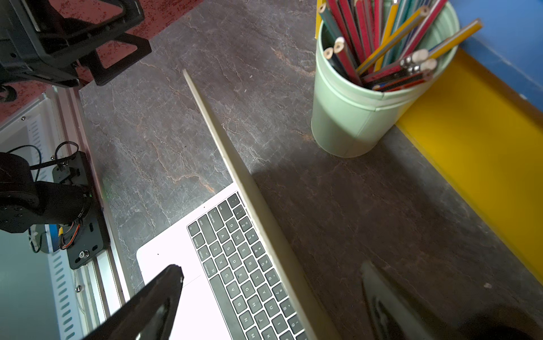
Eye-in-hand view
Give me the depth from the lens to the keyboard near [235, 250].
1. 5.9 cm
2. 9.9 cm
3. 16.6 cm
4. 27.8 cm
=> 4
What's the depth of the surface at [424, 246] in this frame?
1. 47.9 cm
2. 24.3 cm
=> 2
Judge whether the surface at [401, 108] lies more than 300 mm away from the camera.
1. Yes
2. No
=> 2
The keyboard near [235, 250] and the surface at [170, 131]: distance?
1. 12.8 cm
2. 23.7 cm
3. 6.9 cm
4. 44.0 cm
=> 2
